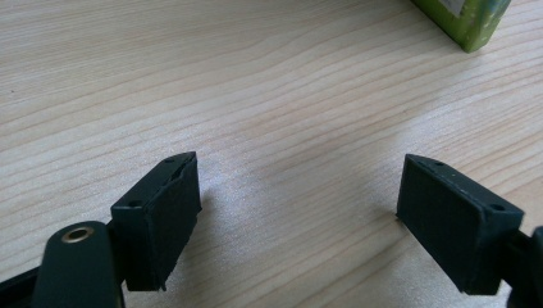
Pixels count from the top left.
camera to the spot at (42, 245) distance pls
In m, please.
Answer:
0.095 m
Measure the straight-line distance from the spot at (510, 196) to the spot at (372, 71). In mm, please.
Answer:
79 mm
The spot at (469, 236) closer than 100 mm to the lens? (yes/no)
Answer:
Yes
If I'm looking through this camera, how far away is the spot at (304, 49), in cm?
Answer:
14.7 cm
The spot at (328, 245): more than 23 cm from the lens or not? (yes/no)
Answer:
No
